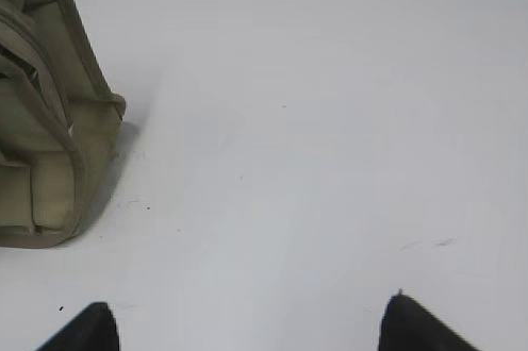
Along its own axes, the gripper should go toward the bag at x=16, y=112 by 0.15 m to the left and 0.00 m up.
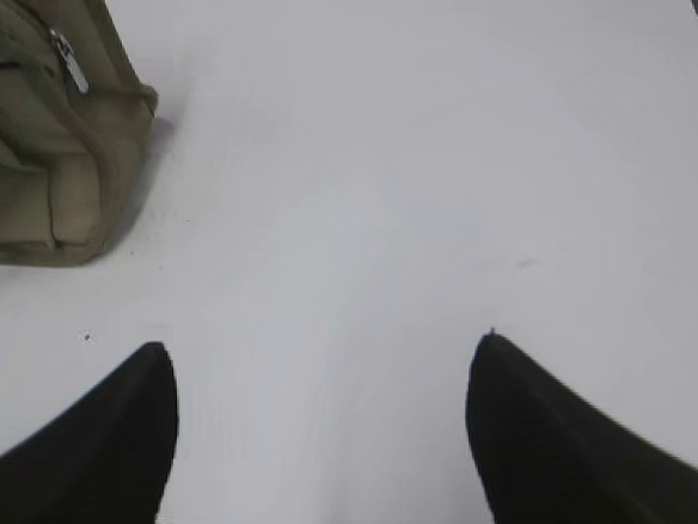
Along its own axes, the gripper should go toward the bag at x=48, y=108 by 0.15 m to the left and 0.02 m up.
